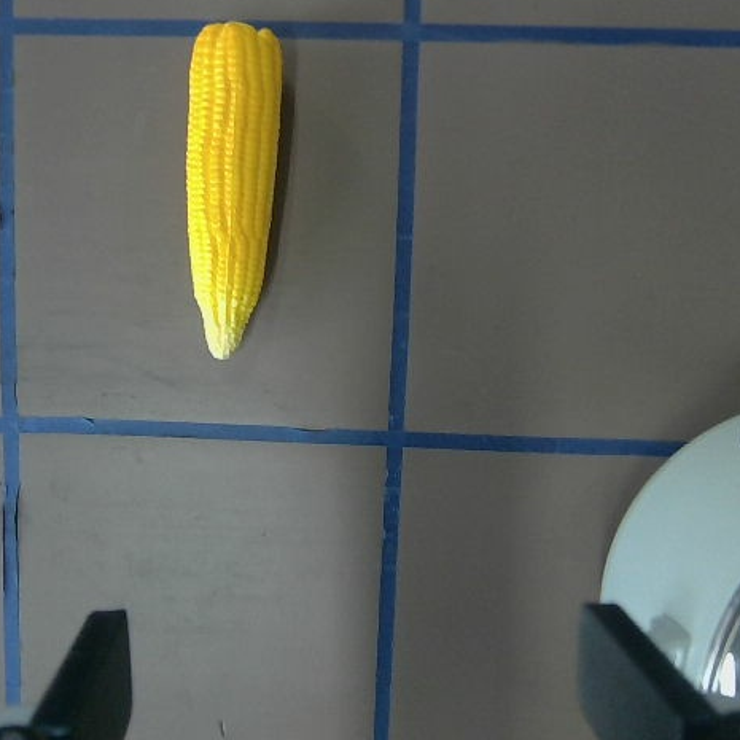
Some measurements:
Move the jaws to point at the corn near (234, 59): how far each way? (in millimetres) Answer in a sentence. Relative to where the gripper currently aims, the corn lies 43 mm left and 194 mm up.
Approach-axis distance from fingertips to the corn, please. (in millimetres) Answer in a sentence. Along the tool axis, the corn sits beyond the tool tip by 257 mm.
